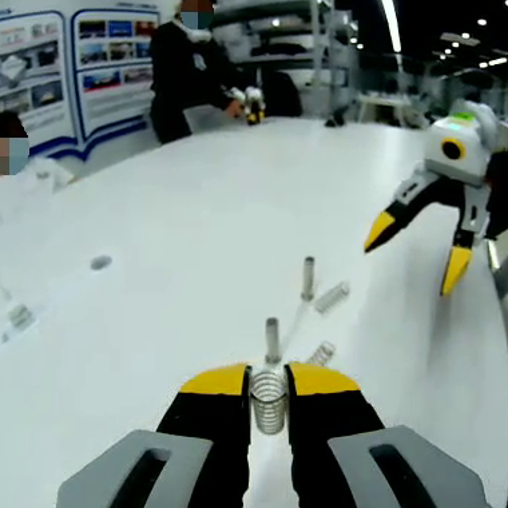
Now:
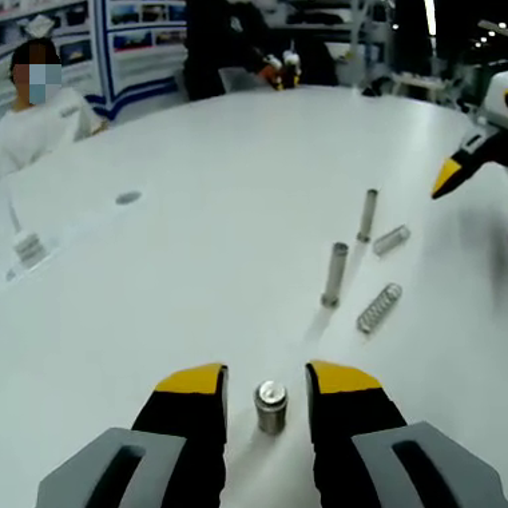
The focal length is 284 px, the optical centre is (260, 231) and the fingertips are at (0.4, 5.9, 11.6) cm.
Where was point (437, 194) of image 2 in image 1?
[371, 247]
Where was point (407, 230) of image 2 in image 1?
[347, 286]
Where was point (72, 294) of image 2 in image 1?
[61, 358]
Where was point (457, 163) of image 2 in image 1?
[391, 216]
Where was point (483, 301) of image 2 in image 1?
[420, 346]
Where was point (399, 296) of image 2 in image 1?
[334, 352]
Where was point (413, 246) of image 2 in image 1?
[356, 298]
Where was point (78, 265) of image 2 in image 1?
[63, 331]
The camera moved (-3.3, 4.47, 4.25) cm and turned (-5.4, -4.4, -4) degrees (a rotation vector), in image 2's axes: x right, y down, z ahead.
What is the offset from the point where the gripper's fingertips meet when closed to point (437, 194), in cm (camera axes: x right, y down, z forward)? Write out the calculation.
Match in image 1: (371, 247)
Lens distortion: too large to triangulate
Estimated depth: about 24.2 cm
Right of the camera: about 17.6 cm
Down from the camera: about -3.7 cm
From the fingertips = (right, down, depth) - fingertips = (17.6, -3.7, 24.2) - (0.4, 5.9, 11.6) = (17.2, -9.6, 12.6) cm
Is that point where the fingertips would close? no
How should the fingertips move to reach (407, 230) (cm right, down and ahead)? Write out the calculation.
Match in image 1: (347, 286)
Lens distortion: too large to triangulate
Estimated depth: about 28.6 cm
Right of the camera: about 16.2 cm
Down from the camera: about -0.1 cm
From the fingertips = (right, down, depth) - fingertips = (16.2, -0.1, 28.6) - (0.4, 5.9, 11.6) = (15.8, -6.0, 17.0) cm
Is that point where the fingertips would close? no
